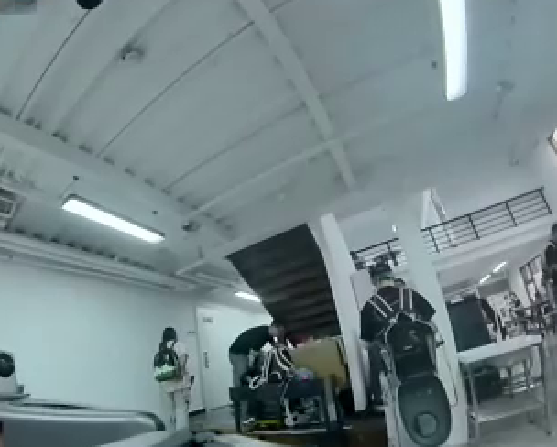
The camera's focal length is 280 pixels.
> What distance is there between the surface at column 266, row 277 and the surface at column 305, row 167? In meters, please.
2.03 metres
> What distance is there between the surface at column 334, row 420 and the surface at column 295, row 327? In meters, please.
2.23 metres
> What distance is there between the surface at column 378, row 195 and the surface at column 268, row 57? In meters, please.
1.83 metres
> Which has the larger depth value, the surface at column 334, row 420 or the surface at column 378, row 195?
The surface at column 378, row 195
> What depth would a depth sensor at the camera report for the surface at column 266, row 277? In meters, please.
4.39 metres
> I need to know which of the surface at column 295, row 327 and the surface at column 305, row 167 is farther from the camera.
The surface at column 295, row 327
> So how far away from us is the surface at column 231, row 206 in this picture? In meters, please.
3.30 metres
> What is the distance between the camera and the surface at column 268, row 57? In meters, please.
1.85 metres
